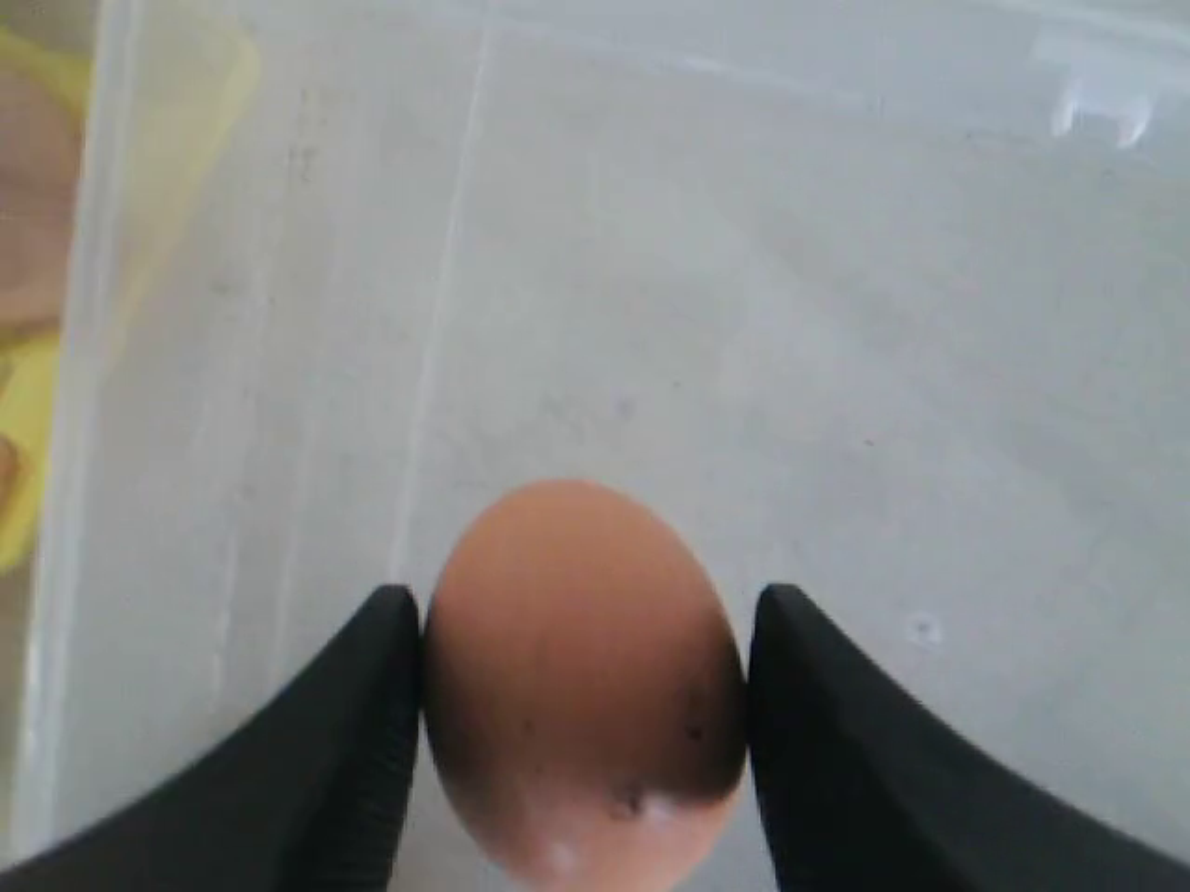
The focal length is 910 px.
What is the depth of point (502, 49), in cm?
20.0
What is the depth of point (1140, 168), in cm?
19.1
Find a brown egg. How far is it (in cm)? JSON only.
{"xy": [584, 679], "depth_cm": 10.4}
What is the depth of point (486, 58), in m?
0.20
